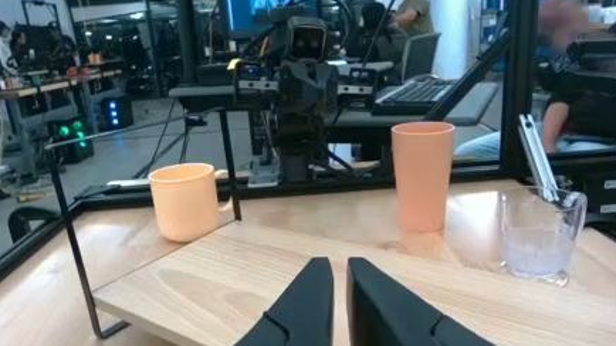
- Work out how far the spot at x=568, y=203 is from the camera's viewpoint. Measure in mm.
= 441
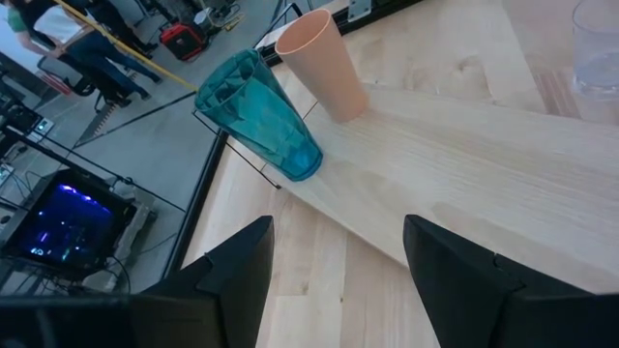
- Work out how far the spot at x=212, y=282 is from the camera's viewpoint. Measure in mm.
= 62
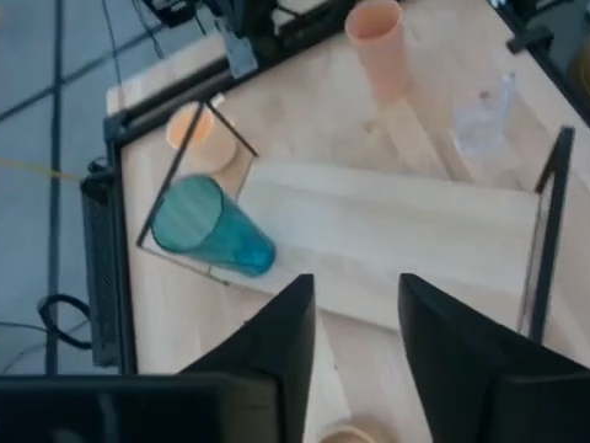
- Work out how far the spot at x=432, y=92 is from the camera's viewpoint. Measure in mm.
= 600
